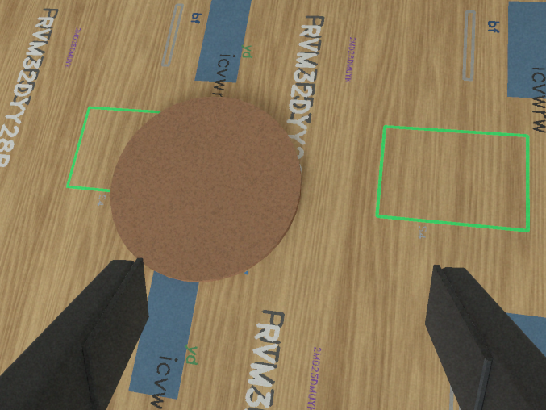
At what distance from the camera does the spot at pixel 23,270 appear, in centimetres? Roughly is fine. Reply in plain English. Around 26 cm.
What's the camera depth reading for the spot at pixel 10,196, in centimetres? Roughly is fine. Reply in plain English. 27 cm.
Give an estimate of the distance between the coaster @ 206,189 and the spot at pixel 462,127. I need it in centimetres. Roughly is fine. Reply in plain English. Straight line: 13 cm.
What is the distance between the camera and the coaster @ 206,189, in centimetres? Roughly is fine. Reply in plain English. Close to 25 cm.
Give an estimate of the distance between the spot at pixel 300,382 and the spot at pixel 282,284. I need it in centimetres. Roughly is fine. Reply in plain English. approx 4 cm
